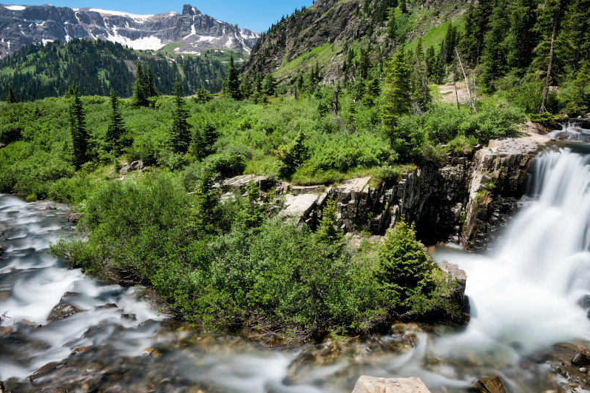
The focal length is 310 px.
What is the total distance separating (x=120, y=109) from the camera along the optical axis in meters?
56.1

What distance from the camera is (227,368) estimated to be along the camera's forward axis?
12.9 m

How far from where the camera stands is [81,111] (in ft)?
160

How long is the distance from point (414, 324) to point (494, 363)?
3.78m

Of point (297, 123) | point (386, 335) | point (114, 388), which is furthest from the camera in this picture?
point (297, 123)

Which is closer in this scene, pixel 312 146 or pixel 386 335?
pixel 386 335

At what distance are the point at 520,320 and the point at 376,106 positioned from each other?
77.8ft

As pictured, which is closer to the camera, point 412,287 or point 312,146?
point 412,287

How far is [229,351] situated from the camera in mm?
13878

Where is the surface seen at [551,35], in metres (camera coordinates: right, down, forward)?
(32.03, -20.08, 36.91)

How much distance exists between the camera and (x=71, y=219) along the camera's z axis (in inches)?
1272

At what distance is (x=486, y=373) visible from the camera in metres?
12.1

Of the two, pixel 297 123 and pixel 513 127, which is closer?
pixel 513 127

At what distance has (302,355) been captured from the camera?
13.4 metres

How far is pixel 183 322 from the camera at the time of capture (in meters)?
16.1

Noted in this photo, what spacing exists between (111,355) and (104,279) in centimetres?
783

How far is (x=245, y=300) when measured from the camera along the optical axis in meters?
15.2

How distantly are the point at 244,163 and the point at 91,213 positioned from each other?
11.9 meters

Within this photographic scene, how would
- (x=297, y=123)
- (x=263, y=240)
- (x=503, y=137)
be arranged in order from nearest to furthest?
(x=263, y=240), (x=503, y=137), (x=297, y=123)

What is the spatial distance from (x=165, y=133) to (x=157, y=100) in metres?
25.9

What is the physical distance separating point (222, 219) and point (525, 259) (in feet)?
68.6

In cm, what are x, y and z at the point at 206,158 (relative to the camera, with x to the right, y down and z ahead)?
(-831, -363, 3100)

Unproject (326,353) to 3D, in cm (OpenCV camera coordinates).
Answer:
(145, 700, 1340)
